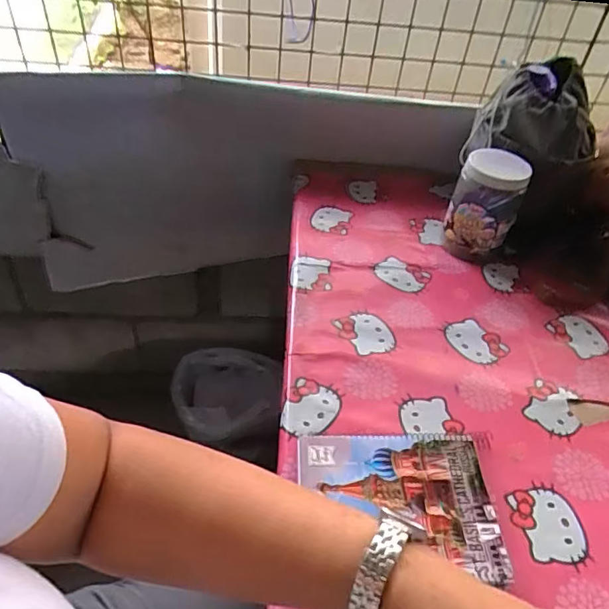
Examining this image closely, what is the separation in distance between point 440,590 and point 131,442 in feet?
0.65

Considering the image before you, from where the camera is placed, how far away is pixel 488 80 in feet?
3.11

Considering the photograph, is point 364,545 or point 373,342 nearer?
point 364,545

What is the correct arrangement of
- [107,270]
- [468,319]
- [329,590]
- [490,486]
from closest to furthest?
[329,590] → [490,486] → [468,319] → [107,270]

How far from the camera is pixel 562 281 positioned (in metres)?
0.81

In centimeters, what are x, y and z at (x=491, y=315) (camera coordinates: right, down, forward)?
(27.9, 1.6, 76.2)

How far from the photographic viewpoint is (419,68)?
96.5 cm

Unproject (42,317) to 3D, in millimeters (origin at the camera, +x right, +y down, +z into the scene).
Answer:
(-609, 30, 1184)

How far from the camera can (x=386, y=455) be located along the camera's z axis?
555mm

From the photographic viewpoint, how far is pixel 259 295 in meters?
1.21

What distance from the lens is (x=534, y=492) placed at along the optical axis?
56.4 centimetres

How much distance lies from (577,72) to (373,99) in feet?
1.13

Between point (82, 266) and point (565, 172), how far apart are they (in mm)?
903

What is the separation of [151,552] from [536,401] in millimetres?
525

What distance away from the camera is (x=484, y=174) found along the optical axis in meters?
0.78

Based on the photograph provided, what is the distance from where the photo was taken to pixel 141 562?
30.2cm

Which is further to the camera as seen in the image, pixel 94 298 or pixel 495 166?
pixel 94 298

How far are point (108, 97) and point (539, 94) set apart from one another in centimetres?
73.2

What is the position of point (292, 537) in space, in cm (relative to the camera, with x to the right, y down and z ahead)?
(-0.6, 12.3, 27.0)

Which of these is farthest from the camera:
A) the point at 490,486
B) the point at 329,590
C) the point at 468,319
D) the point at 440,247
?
the point at 440,247

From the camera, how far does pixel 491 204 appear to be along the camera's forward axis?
31.55 inches

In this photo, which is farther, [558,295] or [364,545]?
[558,295]

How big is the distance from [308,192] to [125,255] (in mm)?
414
